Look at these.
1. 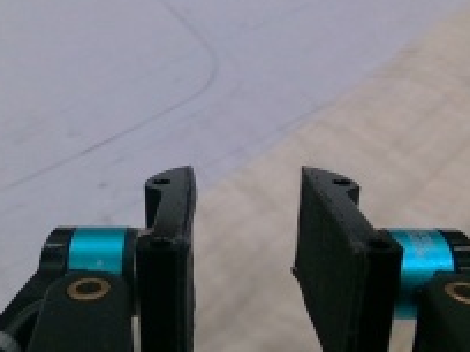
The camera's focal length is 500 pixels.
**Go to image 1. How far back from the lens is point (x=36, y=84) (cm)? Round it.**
It's about 22 centimetres away.

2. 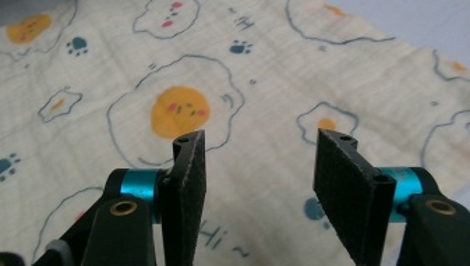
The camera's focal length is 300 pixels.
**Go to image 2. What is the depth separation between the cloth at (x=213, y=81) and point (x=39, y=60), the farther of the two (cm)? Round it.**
That's about 4 centimetres.

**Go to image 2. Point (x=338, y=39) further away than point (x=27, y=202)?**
yes

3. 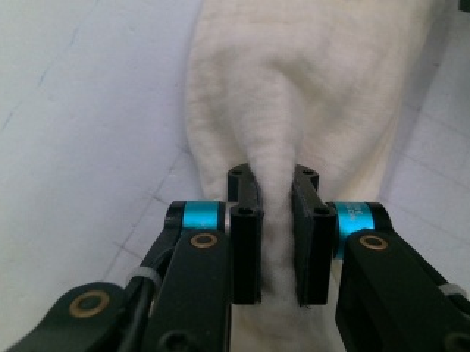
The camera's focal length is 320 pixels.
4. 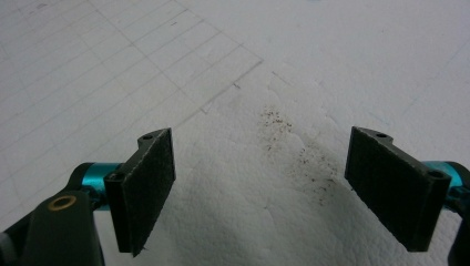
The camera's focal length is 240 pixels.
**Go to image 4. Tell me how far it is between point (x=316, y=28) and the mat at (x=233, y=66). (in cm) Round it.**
Estimated: 6 centimetres.

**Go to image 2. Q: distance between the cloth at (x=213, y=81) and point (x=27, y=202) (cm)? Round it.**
It comes to 12 centimetres.

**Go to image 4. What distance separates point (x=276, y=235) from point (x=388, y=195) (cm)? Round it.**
I get 4 centimetres.

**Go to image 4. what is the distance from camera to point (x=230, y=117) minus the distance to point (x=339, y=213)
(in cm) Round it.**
Point (x=230, y=117) is 3 centimetres farther back.

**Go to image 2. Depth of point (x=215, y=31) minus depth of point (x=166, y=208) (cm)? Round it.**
15 centimetres, approximately.

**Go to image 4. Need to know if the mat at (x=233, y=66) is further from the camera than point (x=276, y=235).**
yes

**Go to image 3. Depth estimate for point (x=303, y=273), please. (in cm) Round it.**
Looks like 8 centimetres.

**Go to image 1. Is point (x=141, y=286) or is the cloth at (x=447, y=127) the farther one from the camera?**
The cloth at (x=447, y=127) is deeper.

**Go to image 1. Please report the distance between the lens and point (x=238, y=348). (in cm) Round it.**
I'd say 14 centimetres.

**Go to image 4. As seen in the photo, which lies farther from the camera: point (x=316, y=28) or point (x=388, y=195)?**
The farther one is point (x=316, y=28).

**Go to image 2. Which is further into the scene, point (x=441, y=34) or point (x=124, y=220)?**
Point (x=441, y=34), it's more distant.

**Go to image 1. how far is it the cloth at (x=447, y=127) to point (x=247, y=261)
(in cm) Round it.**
About 10 centimetres.

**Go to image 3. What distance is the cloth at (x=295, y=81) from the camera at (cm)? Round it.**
Estimated at 9 centimetres.

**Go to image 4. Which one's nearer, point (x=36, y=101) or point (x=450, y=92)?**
Point (x=450, y=92), I think.

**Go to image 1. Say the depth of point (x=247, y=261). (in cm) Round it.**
It's 17 centimetres away.

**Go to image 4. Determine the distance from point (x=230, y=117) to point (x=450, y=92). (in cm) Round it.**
Roughly 11 centimetres.

